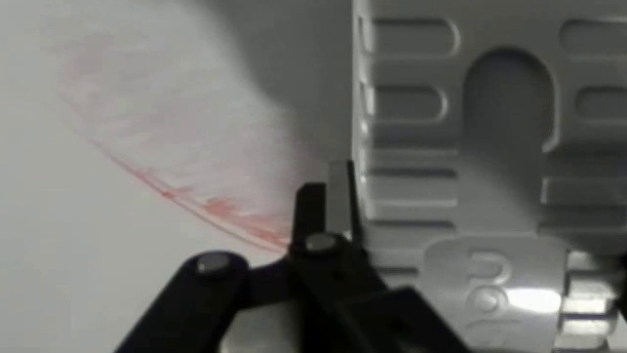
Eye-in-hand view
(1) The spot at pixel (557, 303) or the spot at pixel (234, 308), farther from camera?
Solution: The spot at pixel (557, 303) is the more distant one.
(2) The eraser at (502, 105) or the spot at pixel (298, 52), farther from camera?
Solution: The spot at pixel (298, 52) is the more distant one.
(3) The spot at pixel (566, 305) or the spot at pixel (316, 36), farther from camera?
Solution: The spot at pixel (316, 36) is the more distant one.
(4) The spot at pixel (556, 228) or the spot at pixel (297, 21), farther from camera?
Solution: The spot at pixel (297, 21) is the more distant one.
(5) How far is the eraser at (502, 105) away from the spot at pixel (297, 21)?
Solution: 7.2 cm
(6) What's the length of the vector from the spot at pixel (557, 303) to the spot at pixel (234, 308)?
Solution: ~7.0 cm
